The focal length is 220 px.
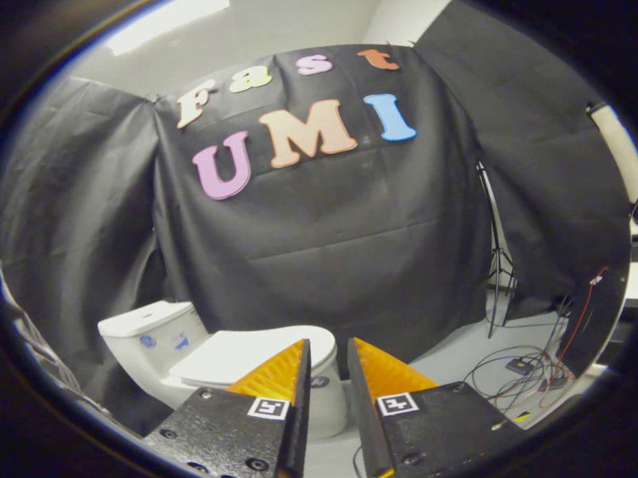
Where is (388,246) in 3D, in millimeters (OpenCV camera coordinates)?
(268, 35, 824)

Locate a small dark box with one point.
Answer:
[518, 365]

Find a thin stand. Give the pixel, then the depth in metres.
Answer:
(495, 264), 0.958 metres

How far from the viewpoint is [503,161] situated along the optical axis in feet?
2.40

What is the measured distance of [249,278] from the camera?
2.853 ft

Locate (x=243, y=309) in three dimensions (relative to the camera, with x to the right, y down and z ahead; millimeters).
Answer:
(-334, 349, 879)

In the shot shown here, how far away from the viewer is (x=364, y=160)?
2.711ft

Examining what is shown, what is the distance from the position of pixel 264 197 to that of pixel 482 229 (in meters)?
1.05

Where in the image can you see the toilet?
(161, 361)

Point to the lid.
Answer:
(243,353)

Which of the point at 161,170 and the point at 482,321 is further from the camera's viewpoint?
the point at 482,321

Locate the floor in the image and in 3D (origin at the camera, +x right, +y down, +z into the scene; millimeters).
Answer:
[470, 347], at (789, 658, 817)

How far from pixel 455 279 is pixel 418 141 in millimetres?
731

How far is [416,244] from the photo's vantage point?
2.663ft

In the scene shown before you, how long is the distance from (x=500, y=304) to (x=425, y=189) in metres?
1.09

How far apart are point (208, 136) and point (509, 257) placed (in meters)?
1.76

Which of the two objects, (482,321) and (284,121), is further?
(482,321)

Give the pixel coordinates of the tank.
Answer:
(150, 326)

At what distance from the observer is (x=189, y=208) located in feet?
2.89

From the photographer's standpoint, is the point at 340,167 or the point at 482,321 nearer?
the point at 340,167

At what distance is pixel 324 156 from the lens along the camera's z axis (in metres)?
0.83

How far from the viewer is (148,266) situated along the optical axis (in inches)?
27.91

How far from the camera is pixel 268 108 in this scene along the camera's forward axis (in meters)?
0.84
